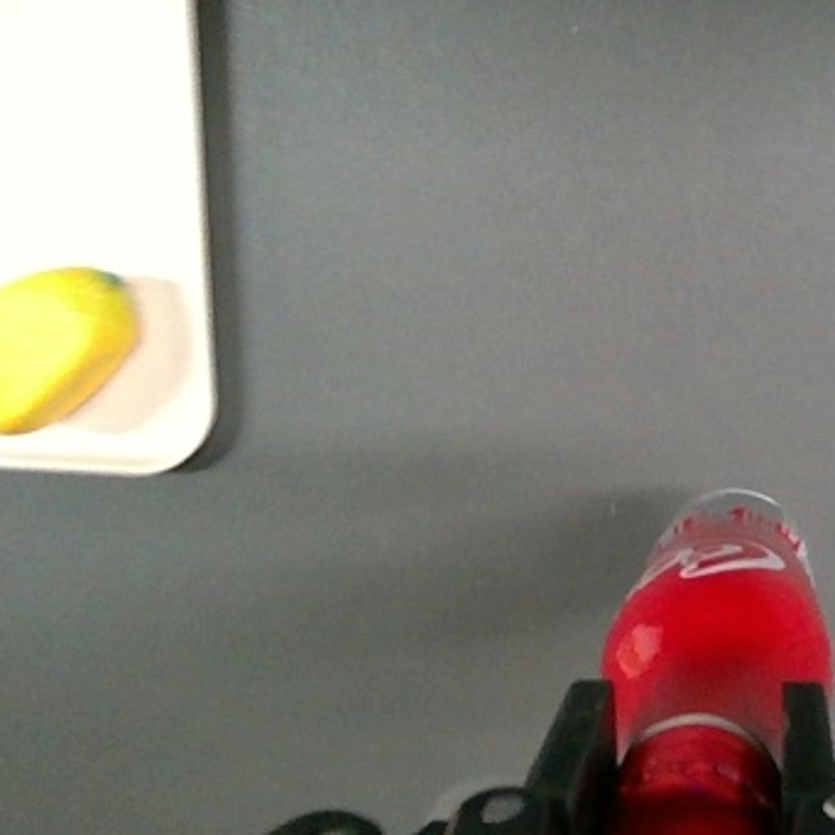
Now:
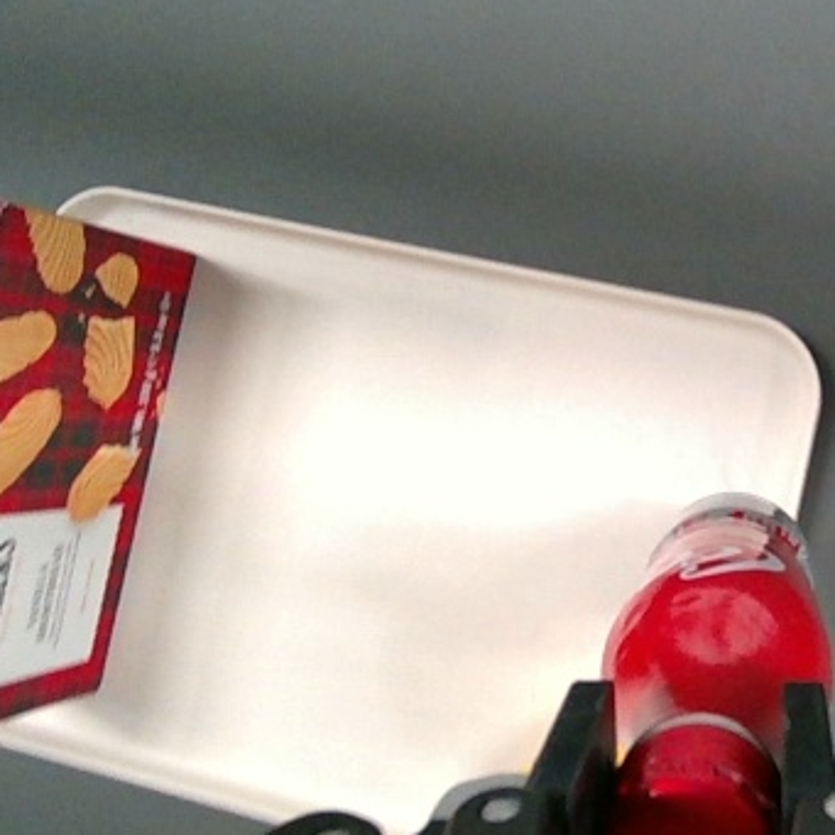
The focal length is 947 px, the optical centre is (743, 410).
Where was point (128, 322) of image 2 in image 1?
out of view
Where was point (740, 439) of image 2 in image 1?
out of view
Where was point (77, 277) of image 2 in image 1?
out of view
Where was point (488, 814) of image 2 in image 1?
on the gripper
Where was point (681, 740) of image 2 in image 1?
moved
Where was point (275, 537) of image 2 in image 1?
out of view
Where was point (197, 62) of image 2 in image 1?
out of view
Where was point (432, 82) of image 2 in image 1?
out of view
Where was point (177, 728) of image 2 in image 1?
out of view
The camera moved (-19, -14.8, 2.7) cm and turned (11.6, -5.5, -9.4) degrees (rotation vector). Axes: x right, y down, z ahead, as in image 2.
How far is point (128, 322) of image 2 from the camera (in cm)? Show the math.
In image 1: out of view, so can't triangulate
Estimated depth ~ 42.0 cm
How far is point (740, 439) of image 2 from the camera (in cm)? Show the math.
In image 1: out of view, so can't triangulate
Estimated depth ~ 41.5 cm
